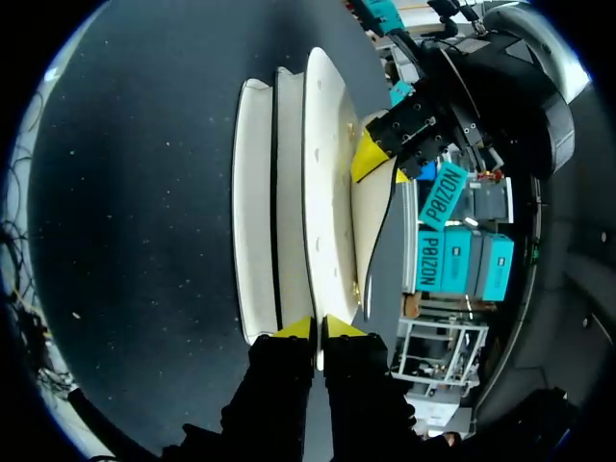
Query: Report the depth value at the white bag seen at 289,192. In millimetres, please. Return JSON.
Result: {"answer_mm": 124}
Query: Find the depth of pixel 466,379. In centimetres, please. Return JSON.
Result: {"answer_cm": 212.1}
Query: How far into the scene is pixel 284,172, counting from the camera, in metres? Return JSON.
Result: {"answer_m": 0.125}
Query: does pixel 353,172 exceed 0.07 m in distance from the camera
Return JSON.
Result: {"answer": true}
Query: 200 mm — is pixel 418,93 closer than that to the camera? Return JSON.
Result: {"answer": true}
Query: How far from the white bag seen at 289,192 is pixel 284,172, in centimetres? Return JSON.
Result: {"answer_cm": 1.5}
